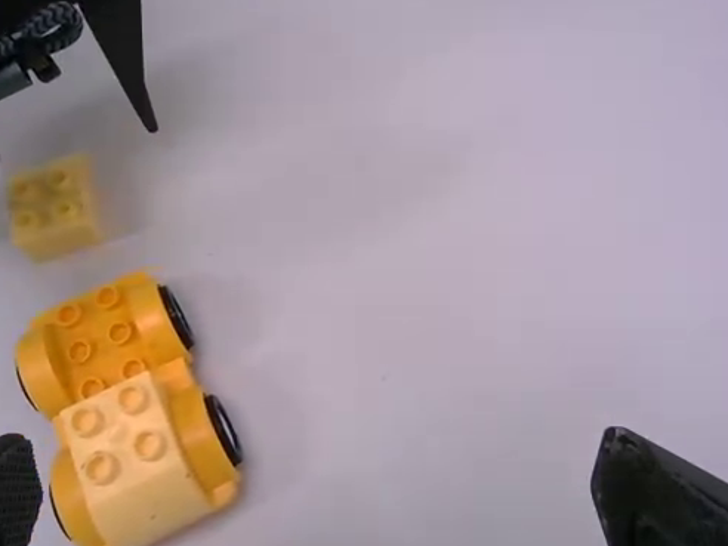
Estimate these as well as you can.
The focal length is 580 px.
Compute the depth of the yellow block at pixel (58, 207) in camera coordinates.
24.5 cm
Could you tell me how far to the left or right the paler block at pixel (132, 459) is from the fingers?
left 5.6 cm
Along the viewing direction, how far away is the paler block at pixel (132, 459)?
17.8 cm
Work out how far left or right the yellow block at pixel (58, 207) is from the claw.
left 10.8 cm
